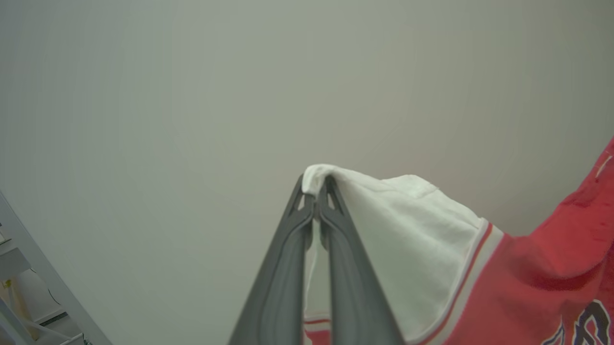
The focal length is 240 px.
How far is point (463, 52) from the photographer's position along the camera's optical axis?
1.034ft

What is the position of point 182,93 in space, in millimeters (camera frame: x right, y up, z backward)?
(-172, 97, -319)

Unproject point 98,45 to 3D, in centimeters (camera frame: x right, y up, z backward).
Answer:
(-28.9, 16.3, -30.9)

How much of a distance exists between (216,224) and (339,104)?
25.0 centimetres

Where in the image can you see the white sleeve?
(407, 230)

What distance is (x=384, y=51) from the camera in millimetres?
314

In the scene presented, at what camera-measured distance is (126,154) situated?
1.090 ft

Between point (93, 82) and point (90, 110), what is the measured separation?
40mm

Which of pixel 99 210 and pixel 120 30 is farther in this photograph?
pixel 99 210

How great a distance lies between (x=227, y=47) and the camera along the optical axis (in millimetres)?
311

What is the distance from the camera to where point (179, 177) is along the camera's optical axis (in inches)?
13.18

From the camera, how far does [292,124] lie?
0.325 meters

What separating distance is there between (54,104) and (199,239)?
290 mm

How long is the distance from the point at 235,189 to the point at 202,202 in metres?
0.053

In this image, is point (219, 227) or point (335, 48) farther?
point (219, 227)

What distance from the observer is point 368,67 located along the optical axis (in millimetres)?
317

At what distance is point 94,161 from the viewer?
0.337 m
